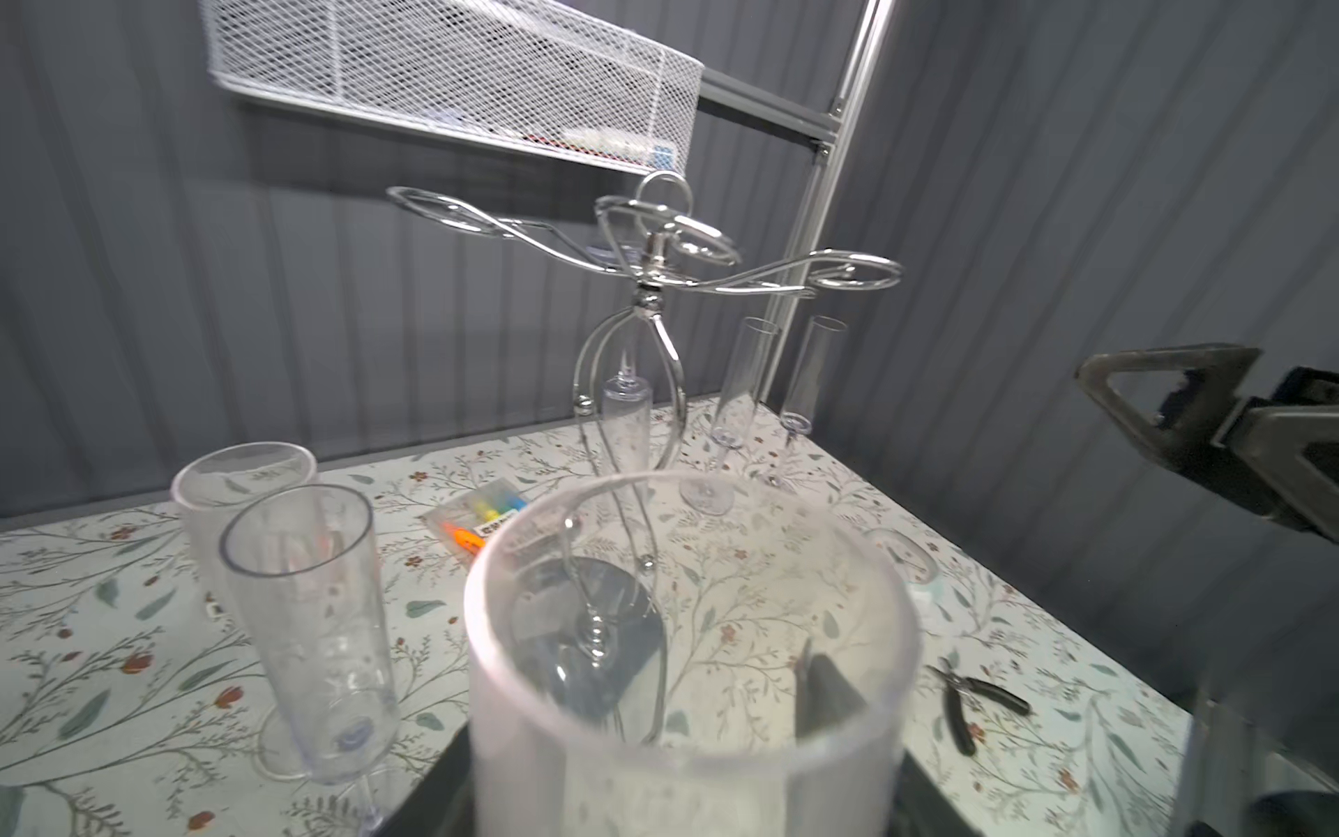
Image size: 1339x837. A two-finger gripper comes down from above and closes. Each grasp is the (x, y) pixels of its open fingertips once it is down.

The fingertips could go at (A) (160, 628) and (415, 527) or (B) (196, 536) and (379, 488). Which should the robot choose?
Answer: A

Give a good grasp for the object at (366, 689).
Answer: [[198, 625], [407, 555]]

